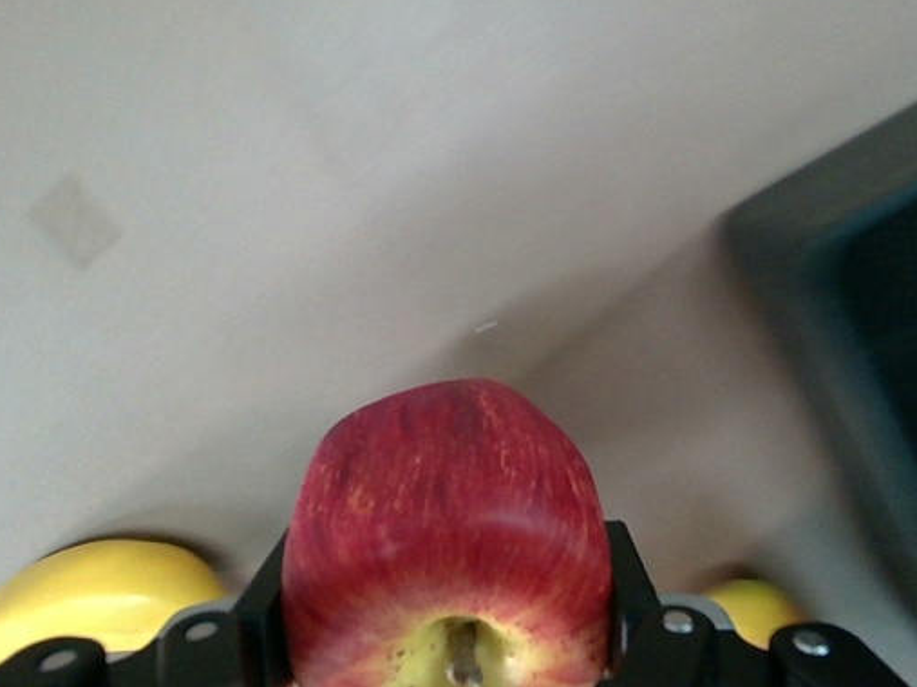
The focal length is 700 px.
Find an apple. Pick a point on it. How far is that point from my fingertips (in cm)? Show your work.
Where the fingertips would meet: at (458, 554), depth ≈ 16.4 cm
Apple: at (445, 546), depth ≈ 11.3 cm
Forward = object depth - fingertip depth = 11.3 - 16.4 = -5.1 cm
Right of the fingertips ≈ 0.1 cm
Down from the fingertips ≈ -2.1 cm
Total distance = sqrt(forward^2 + right^2 + down^2) = sqrt((-5.1)^2 + 0.1^2 + (-2.1)^2) = 5.5 cm
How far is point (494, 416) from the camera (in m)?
0.14
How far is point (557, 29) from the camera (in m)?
0.25
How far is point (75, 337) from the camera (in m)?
0.26
